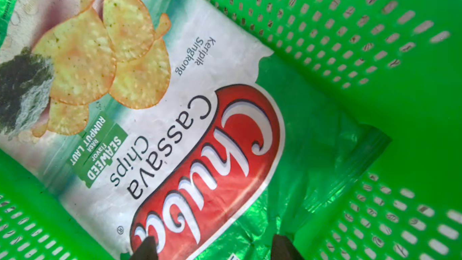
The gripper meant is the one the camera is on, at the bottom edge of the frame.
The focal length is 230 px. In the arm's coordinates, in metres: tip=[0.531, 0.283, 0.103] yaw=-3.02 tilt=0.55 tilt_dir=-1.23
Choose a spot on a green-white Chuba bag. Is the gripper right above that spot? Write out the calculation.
Green-white Chuba bag: pixel (160, 119)
Spot straight below the gripper: (227, 213)
Offset right in the image ≈ -0.047 m
Offset up in the image ≈ 0.056 m
Image right, in the arm's axes = (cos(yaw), sin(yaw)) = (cos(-3.02), sin(-3.02)) = (-0.993, -0.121)
Image up, in the arm's axes = (-sin(yaw), cos(yaw)) = (0.121, -0.993)
Move = offset right * image right + offset up * image up = -0.047 * (-0.993, -0.121) + 0.056 * (0.121, -0.993) = (0.053, -0.050) m
New position = tip + move = (0.531, 0.283) + (0.053, -0.050) = (0.584, 0.233) m
Distance to move = sqrt(0.053^2 + (-0.050)^2) = 0.073 m
Lined up (within 0.02 m)? 0.073 >= 0.02, so no
